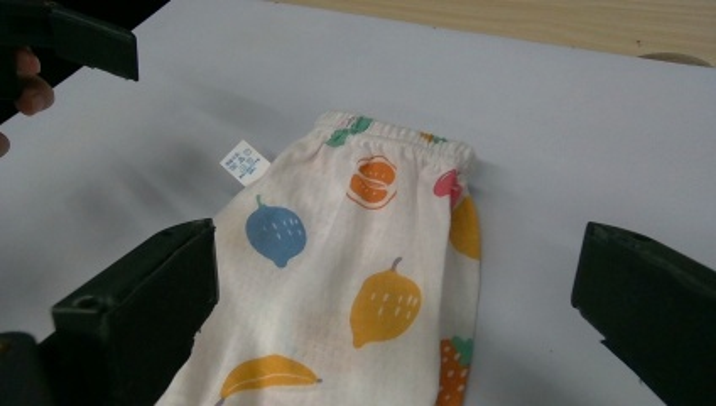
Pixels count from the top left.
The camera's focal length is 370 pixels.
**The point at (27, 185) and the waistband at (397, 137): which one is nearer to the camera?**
The waistband at (397, 137)

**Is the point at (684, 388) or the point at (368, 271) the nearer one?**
The point at (684, 388)

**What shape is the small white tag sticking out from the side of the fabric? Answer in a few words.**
Roughly square

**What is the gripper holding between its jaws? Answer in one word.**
Nothing

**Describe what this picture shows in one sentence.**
A pale piece of clothing with a colourful fruit print and a gathered elastic edge lies on a light surface between two dark gripper jaws, with part of a hand at the left edge.

